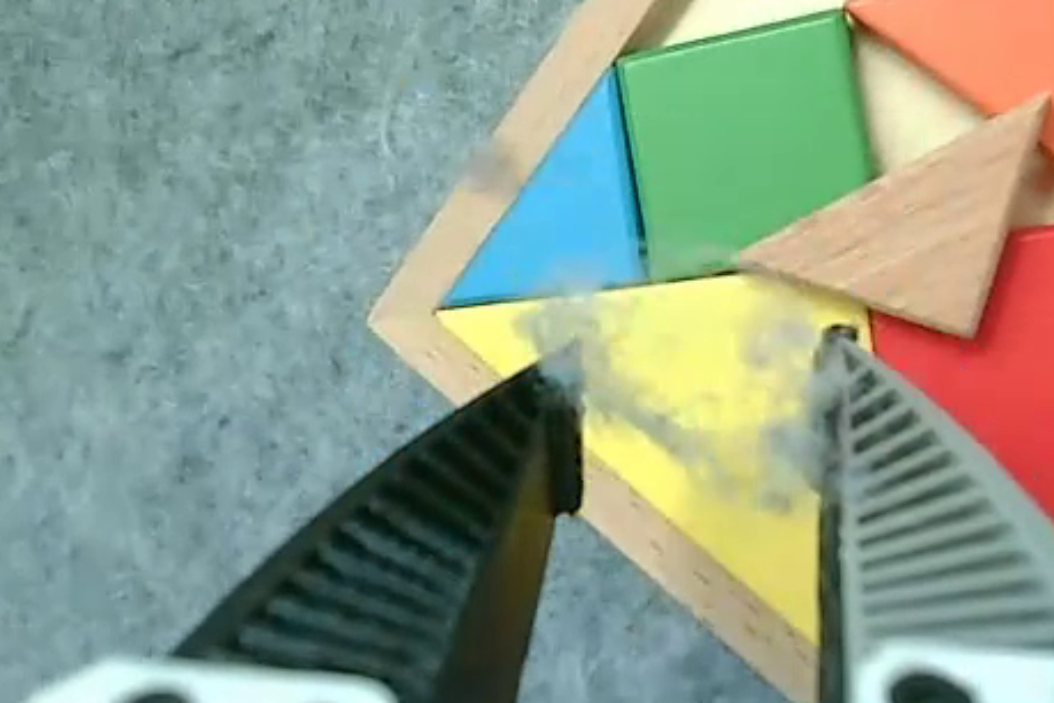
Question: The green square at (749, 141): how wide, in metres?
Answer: 0.035

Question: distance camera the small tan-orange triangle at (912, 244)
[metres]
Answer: 0.145

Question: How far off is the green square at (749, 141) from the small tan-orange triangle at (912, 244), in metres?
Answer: 0.028

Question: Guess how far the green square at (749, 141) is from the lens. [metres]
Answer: 0.153

